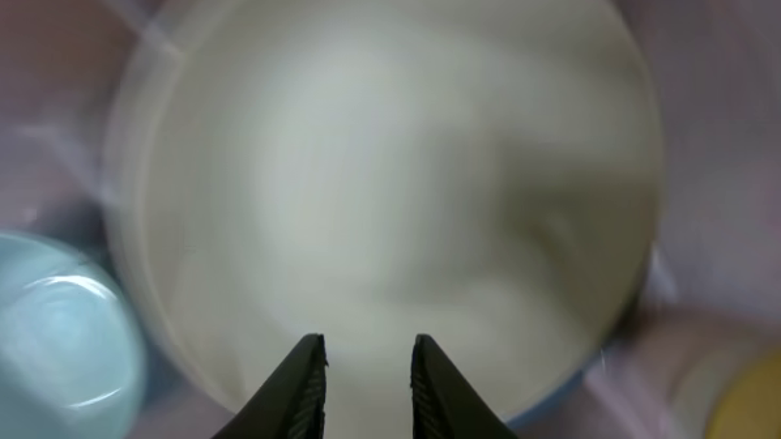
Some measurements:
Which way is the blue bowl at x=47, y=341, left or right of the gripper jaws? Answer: left
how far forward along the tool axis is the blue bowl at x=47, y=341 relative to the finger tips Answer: 9.5 cm
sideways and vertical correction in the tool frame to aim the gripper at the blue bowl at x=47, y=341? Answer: 17.0 cm left and 9.0 cm down
